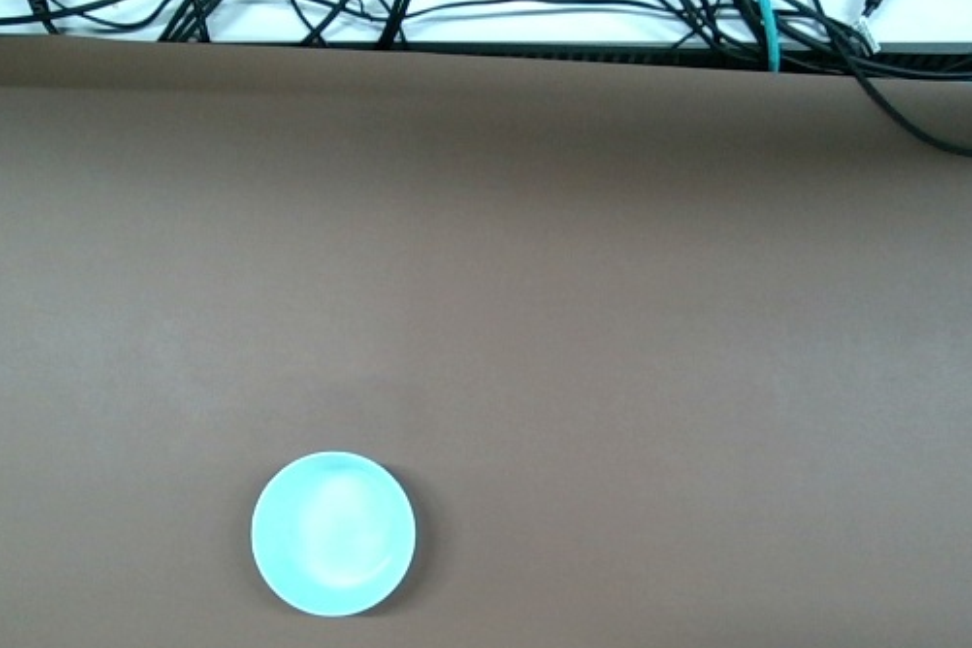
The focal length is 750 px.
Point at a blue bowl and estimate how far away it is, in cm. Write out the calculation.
Pixel: (334, 530)
Edges: (251, 534), (416, 534)
Span in pixels = 416 - 251 = 165 px
True span ≈ 12.3 cm
Distance = focal length · true span / span in pixels = 750 · 12.3 / 165 = 55.9 cm
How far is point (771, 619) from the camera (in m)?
0.58
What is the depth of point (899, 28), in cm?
60.6
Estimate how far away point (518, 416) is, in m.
0.59
